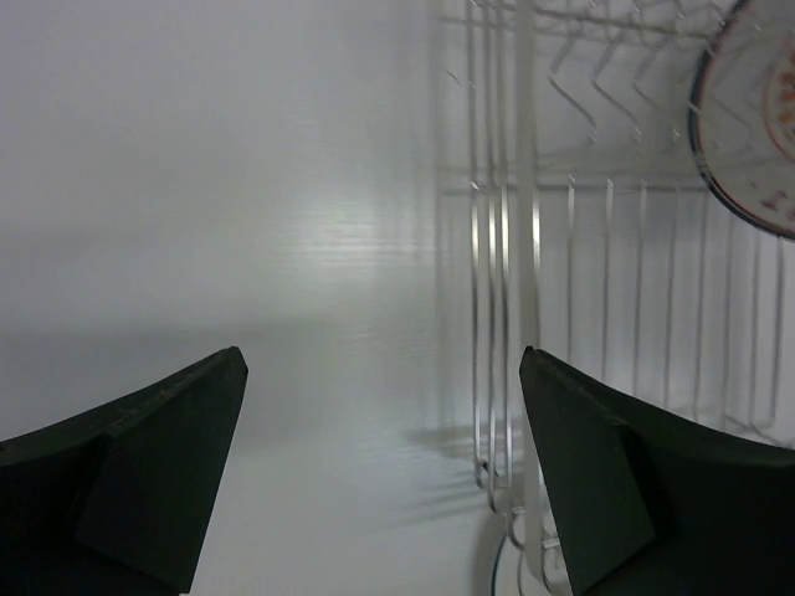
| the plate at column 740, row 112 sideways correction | right: 10.4 in |
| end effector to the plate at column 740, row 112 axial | 10.1 in |
